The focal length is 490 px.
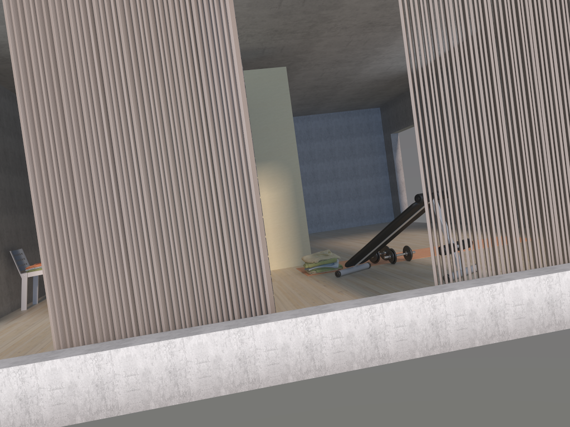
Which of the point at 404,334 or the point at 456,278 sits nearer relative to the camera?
the point at 404,334

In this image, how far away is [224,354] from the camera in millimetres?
2378

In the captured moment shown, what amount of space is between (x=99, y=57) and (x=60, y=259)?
1.04 metres

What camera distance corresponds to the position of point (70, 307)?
2467mm

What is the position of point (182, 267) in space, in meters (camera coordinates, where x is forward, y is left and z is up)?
(2.57, 0.53, -0.28)

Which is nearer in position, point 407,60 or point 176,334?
point 176,334

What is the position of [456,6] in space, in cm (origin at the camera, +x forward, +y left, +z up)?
(278, -97, 116)

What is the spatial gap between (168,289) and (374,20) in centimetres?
442

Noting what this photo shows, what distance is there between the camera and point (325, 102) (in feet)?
33.6

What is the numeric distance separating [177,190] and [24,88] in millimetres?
888

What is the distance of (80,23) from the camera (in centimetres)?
247

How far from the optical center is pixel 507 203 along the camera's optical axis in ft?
9.39

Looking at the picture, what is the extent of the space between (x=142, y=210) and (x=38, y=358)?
84 cm

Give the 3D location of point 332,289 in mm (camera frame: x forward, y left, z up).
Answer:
(4385, -418, -680)

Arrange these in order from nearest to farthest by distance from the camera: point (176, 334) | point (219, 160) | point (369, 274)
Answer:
1. point (176, 334)
2. point (219, 160)
3. point (369, 274)

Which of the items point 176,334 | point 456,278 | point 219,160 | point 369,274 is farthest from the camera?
point 369,274

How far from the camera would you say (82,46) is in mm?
2469

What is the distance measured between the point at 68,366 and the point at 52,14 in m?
1.70

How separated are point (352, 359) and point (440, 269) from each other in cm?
74

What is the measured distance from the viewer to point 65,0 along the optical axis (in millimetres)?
2469

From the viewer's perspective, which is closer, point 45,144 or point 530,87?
point 45,144

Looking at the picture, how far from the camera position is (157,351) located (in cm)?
233

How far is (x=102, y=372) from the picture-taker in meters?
2.29
